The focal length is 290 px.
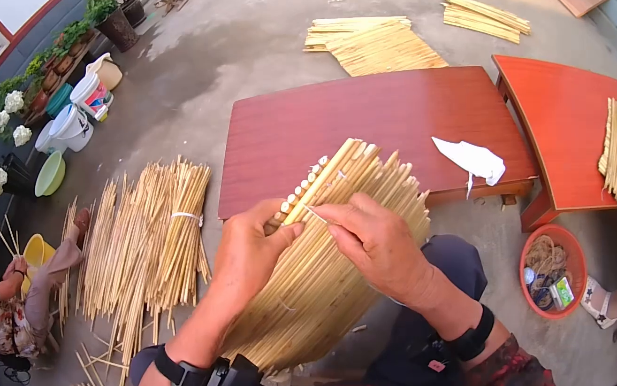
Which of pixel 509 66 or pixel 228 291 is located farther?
pixel 509 66

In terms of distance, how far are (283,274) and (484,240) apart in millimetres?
696

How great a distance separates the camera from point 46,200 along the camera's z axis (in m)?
1.475

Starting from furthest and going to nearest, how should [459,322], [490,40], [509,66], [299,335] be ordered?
[490,40] > [509,66] > [299,335] > [459,322]

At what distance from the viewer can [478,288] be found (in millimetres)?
388

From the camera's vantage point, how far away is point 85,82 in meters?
1.460

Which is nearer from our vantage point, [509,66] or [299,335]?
[299,335]

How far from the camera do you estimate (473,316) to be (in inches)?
9.85

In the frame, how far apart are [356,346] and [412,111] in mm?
662

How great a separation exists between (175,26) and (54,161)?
54.61 inches

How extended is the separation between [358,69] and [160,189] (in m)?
0.941

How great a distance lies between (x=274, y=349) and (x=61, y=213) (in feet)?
5.811

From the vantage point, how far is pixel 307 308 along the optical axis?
469mm

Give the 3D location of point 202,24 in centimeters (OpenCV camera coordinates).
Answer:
(-72.5, -122.1, 170.8)

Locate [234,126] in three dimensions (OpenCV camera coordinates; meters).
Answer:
(-0.239, -0.219, 0.902)

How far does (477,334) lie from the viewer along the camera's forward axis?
243mm

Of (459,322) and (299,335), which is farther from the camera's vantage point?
(299,335)

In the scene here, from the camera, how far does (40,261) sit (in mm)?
1009

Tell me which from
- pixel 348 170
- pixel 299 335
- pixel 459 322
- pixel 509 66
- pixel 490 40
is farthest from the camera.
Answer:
pixel 490 40

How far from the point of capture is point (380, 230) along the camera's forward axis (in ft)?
0.829

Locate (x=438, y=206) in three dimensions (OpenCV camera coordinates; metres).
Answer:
(0.407, 0.039, 0.840)

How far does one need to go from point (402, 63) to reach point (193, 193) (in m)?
0.988

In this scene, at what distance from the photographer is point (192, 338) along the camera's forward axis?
23.5cm
